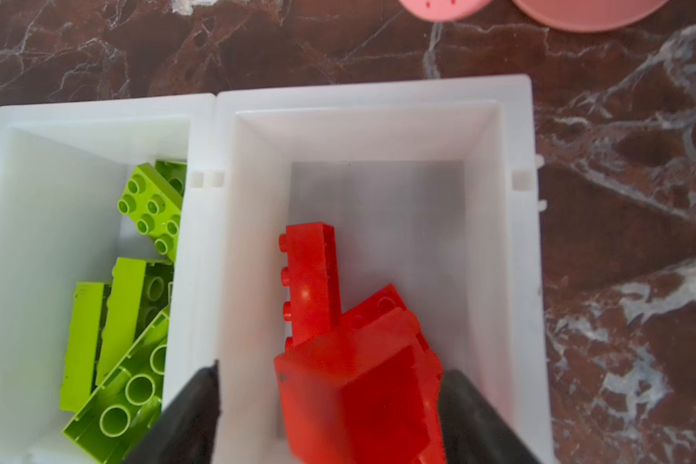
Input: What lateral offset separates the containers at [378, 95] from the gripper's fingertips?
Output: About 22 mm to the right, I think.
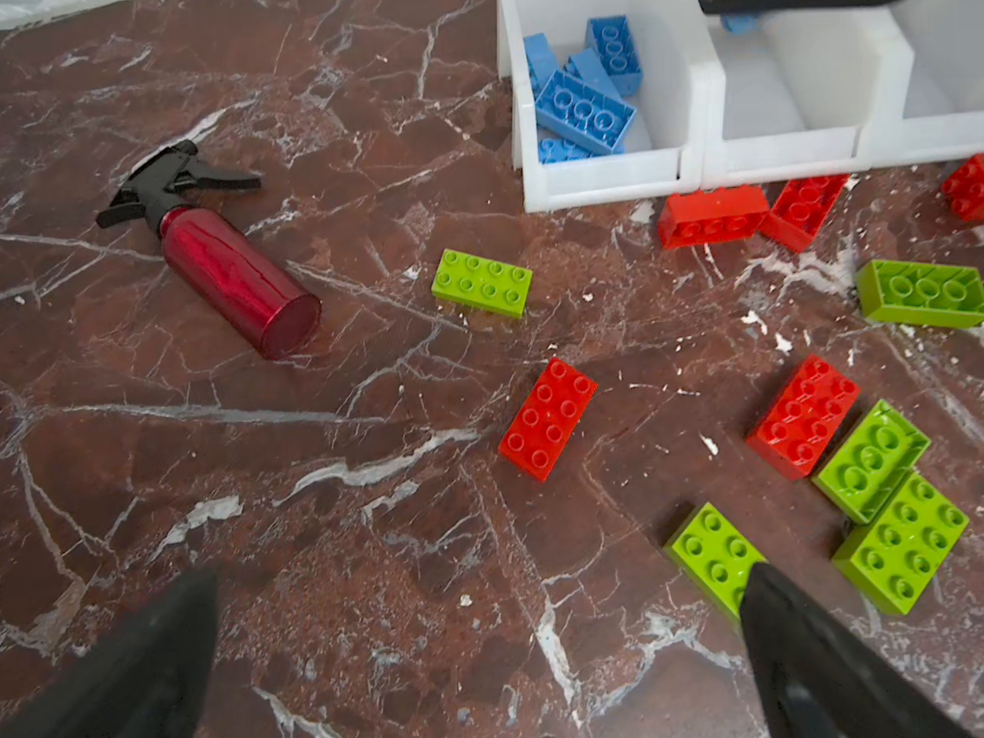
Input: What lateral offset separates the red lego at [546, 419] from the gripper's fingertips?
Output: About 43 mm to the right, I think.
